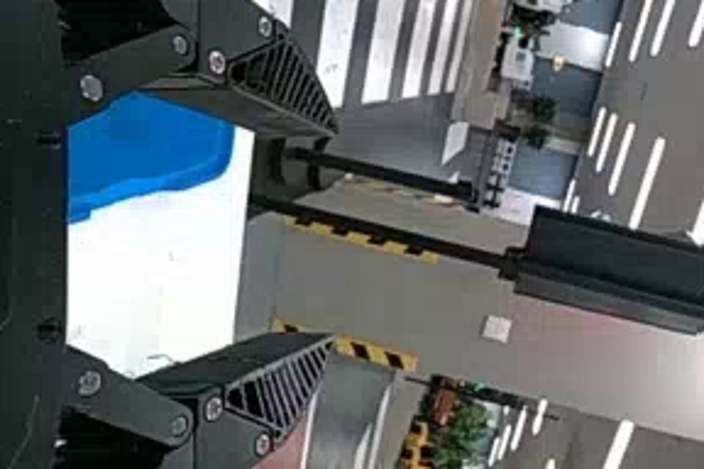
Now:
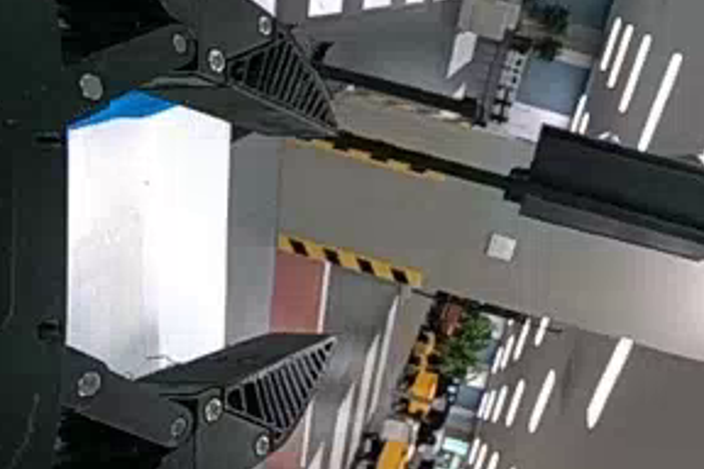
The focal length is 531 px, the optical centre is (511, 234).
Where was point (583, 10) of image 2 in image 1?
[569, 101]
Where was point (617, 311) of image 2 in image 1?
[616, 392]
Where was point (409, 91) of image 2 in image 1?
[405, 177]
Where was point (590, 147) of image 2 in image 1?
[582, 225]
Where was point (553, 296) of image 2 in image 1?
[550, 378]
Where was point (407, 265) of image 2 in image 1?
[401, 350]
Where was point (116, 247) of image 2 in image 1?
[135, 318]
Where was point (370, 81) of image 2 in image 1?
[367, 169]
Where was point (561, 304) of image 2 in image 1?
[558, 386]
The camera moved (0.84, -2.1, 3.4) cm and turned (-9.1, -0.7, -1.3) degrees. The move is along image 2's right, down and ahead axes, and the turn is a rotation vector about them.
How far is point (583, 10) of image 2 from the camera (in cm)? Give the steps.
Match in image 1: (569, 101)
Lens distortion: small
Corrected for the turn = (569, 101) rotated by (9.1, 0.7, 1.3) degrees = (583, 8)
Disparity in y = 8 - 10 = -2 px, too small to triangulate
Estimated depth: about 1229.0 cm
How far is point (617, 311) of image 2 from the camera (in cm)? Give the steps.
Match in image 1: (616, 392)
Lens distortion: small
Corrected for the turn = (616, 392) rotated by (9.1, 0.7, 1.3) degrees = (617, 306)
Disparity in y = 306 - 311 = -5 px, too small to triangulate
Estimated depth: about 280.1 cm
